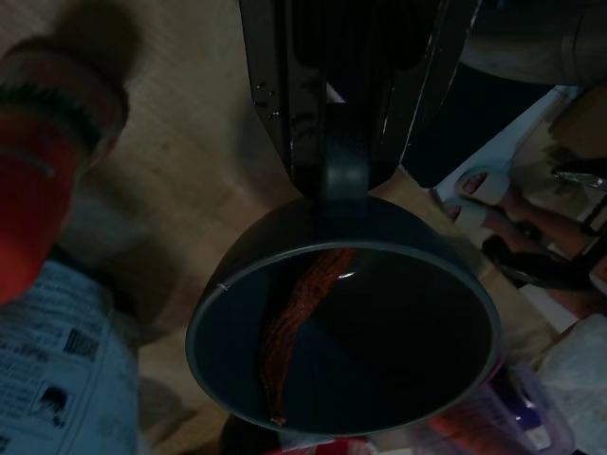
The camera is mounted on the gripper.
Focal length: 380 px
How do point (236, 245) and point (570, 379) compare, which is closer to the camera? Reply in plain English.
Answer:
In this photo, of point (236, 245) and point (570, 379), the one closer to the camera is point (236, 245).
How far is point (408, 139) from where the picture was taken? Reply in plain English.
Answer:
From the look of it, point (408, 139) is 77 millimetres from the camera.
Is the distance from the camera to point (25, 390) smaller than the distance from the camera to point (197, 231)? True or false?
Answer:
True
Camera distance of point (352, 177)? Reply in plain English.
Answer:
The scene depth at point (352, 177) is 87 millimetres.
